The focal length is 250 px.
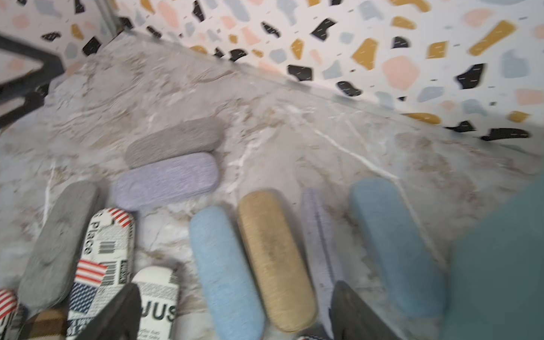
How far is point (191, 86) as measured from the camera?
0.500m

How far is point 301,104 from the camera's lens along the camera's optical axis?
486mm

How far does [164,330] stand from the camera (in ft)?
0.909

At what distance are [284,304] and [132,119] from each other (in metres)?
0.400

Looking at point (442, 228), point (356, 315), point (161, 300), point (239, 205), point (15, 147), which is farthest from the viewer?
point (15, 147)

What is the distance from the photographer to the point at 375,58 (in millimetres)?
445

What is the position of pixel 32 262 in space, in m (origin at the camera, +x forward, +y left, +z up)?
(0.294, 0.312, -0.113)

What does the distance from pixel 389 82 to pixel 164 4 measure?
494 millimetres

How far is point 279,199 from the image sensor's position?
1.279 ft

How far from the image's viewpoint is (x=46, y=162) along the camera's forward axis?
0.400m

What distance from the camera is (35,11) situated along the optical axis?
1.476 ft

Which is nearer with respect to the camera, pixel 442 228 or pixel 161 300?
pixel 161 300

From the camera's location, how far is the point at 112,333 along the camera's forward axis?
71mm

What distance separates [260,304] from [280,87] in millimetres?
364

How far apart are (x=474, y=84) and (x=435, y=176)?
141 millimetres

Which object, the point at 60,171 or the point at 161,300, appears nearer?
the point at 161,300

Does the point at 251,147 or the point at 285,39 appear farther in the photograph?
the point at 285,39

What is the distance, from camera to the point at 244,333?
283 mm

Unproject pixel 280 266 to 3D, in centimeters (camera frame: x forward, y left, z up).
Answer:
(31.2, -0.7, -10.6)

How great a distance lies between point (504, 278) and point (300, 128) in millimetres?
297

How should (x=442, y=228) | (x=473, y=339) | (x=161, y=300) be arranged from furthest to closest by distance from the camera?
(x=442, y=228), (x=161, y=300), (x=473, y=339)

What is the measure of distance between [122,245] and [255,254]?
17.9 cm

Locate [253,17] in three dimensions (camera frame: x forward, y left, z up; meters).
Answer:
(0.470, 0.038, 0.276)
